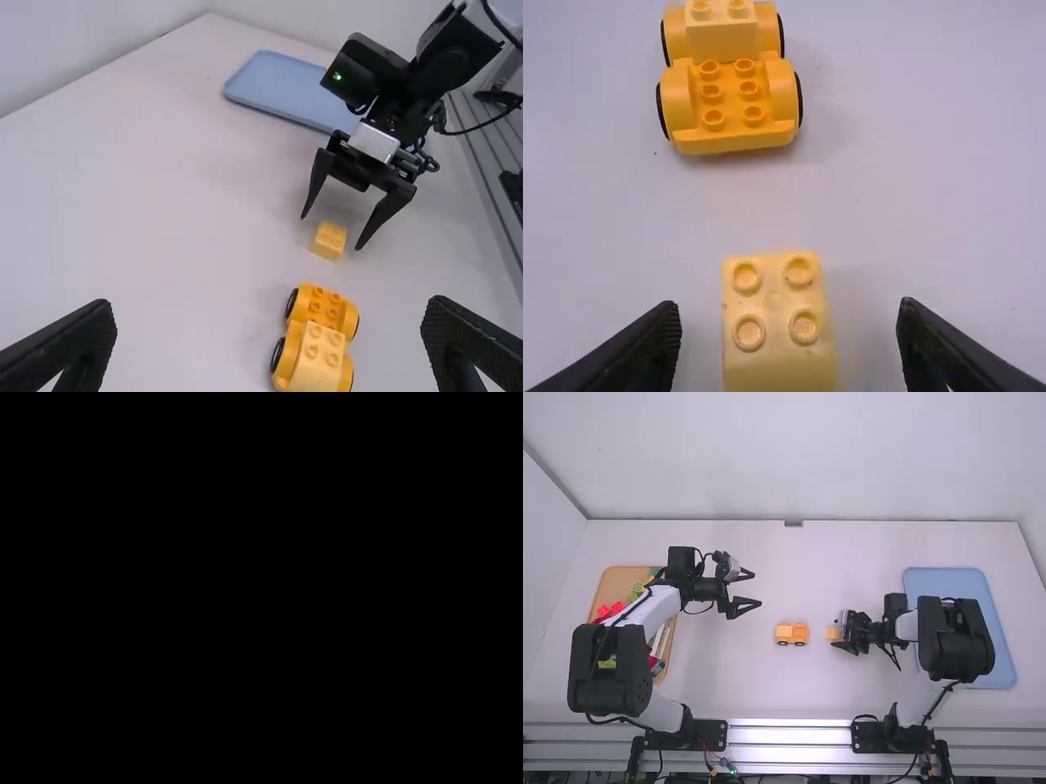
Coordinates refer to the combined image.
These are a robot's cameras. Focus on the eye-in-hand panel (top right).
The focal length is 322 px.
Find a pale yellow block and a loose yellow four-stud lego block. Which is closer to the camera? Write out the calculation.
Pale yellow block: at (723, 37), depth ~ 14.3 cm
Loose yellow four-stud lego block: at (777, 328), depth ~ 8.9 cm
Comparison: 8.9 < 14.3
Closer to the camera: loose yellow four-stud lego block
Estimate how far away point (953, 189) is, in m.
0.147
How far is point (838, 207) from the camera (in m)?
0.139
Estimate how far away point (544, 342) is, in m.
0.107
